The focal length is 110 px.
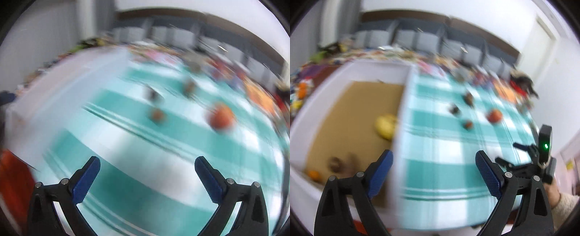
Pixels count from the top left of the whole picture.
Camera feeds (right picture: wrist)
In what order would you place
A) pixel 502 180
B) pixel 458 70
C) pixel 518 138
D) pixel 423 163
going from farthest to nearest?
pixel 458 70, pixel 518 138, pixel 423 163, pixel 502 180

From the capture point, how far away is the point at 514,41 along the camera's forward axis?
114.4cm

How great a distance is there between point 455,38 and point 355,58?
1.147 metres

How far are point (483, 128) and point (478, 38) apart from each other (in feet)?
4.479

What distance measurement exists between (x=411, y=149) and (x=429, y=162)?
2.23 inches

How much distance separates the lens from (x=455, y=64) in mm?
1096

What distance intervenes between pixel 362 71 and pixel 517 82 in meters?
1.743

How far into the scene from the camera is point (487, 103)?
1.769 ft

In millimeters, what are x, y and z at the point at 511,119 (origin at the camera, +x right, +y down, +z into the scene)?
(432, -6, 511)

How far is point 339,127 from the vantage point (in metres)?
0.245

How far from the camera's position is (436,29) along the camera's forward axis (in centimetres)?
101.1

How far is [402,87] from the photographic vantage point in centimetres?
44.2

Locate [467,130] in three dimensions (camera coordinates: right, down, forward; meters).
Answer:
(0.115, 0.035, 0.372)

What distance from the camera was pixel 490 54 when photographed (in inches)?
46.92

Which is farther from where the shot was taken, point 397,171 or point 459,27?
point 459,27

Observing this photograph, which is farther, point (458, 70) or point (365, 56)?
point (365, 56)

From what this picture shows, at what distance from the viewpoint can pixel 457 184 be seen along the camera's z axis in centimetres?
24.0
